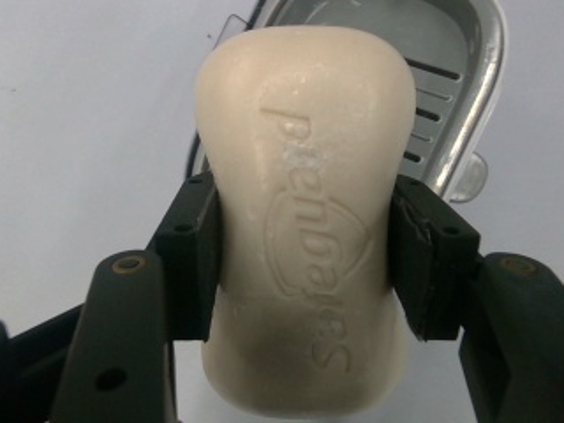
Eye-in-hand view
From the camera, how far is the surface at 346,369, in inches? The camera is 3.6 inches from the surface at 346,369.
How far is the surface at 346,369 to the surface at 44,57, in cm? Roughly 20.7 centimeters.
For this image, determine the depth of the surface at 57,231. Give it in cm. The camera is 18.8 centimeters from the surface at 57,231.
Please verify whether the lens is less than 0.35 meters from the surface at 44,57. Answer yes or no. Yes
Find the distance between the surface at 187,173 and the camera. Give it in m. Somewhere near 0.187 meters.
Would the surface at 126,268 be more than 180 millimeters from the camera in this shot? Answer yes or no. No
